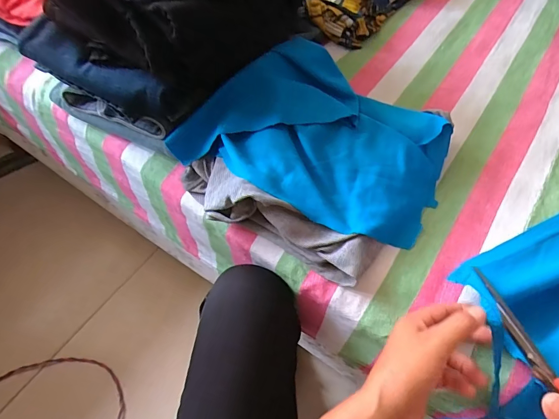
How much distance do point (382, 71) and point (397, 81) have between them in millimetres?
30

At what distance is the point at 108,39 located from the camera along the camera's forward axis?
15.76 inches

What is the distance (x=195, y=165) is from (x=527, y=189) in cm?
41.0

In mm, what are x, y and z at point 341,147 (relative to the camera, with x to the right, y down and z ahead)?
(73, -72, 418)

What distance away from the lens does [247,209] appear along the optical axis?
414mm

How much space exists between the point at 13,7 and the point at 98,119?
0.246m

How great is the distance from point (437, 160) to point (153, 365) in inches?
27.73

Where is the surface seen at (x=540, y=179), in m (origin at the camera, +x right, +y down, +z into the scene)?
(0.324, -0.037, 0.431)

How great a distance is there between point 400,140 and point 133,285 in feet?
2.317

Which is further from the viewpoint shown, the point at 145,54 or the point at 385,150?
the point at 385,150

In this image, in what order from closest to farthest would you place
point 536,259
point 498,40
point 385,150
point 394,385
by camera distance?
1. point 394,385
2. point 536,259
3. point 385,150
4. point 498,40

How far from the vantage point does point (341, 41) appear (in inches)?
22.51

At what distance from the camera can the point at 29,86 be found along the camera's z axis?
571 millimetres

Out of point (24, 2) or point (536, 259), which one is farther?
point (24, 2)

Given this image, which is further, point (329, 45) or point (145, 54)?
point (329, 45)

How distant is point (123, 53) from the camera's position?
0.402 meters

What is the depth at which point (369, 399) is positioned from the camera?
27.3 centimetres

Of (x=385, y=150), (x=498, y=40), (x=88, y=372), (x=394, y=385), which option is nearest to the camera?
(x=394, y=385)

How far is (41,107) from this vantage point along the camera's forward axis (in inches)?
22.57

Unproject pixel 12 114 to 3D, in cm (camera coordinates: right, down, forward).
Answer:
(-48.3, -17.3, 68.6)

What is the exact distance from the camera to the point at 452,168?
1.464 feet

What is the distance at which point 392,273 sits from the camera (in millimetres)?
382

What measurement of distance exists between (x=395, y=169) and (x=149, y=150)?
0.319 meters
